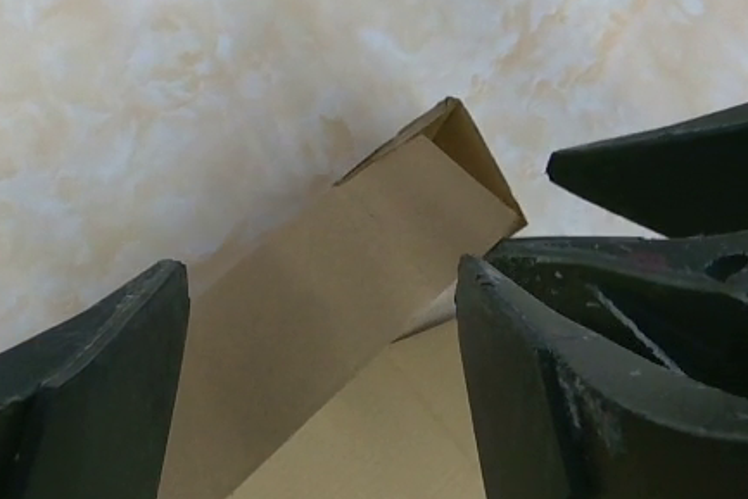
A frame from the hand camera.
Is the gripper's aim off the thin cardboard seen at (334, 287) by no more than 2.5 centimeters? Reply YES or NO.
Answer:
NO
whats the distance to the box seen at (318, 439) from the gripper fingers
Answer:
16.3 centimeters
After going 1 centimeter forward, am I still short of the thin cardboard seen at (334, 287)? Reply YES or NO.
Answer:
YES
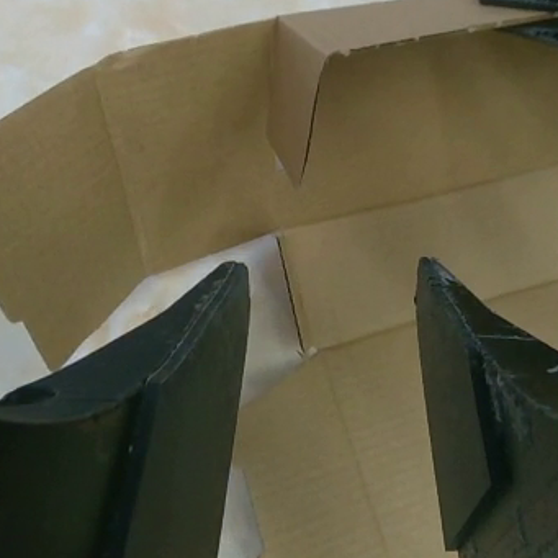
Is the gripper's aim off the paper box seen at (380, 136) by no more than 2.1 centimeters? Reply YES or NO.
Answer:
NO
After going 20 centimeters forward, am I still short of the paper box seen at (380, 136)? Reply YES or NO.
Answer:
NO
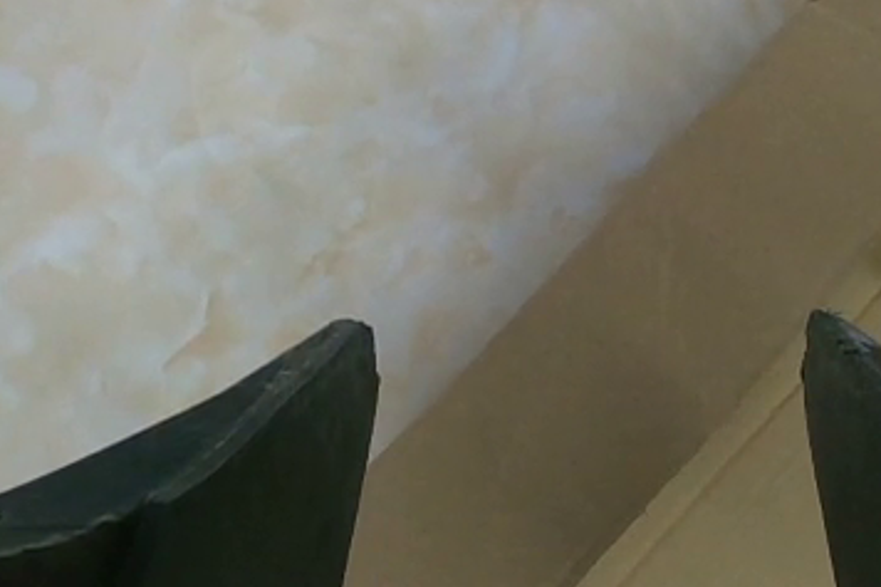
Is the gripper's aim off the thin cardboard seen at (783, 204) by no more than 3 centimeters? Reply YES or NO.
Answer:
NO
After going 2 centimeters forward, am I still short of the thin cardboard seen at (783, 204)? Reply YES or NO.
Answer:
YES
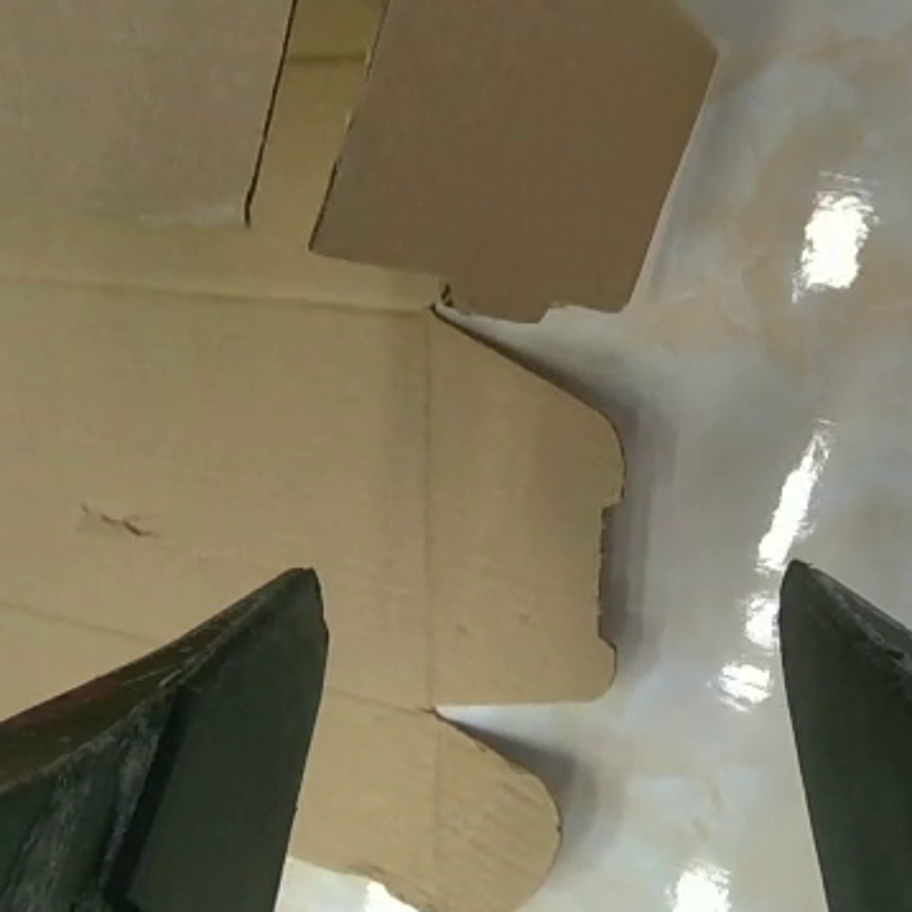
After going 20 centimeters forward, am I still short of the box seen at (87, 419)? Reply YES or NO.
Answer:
NO
